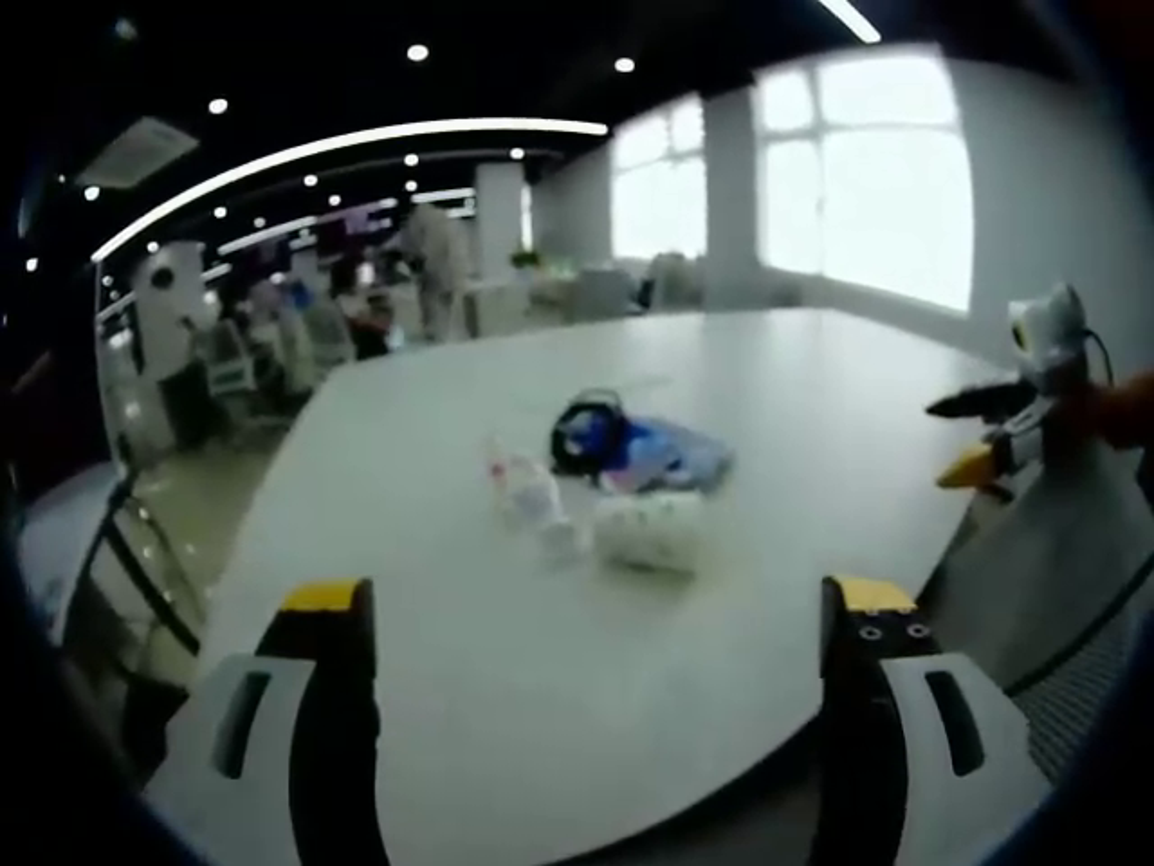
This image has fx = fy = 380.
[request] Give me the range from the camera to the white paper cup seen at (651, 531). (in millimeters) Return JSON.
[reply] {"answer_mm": 283}
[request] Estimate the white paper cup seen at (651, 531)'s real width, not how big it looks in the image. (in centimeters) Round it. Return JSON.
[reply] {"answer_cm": 6}
